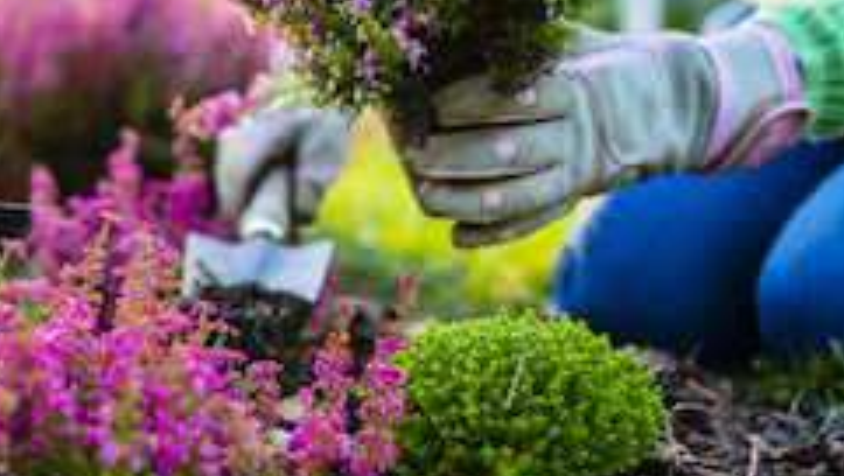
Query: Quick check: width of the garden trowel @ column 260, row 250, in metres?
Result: Approximately 0.089 metres
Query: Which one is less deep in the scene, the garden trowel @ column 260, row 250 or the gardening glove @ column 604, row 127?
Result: The gardening glove
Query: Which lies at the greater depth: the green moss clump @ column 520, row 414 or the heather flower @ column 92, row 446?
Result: The green moss clump
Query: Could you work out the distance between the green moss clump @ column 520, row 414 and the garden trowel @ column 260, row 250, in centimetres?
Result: Approximately 26.7 centimetres
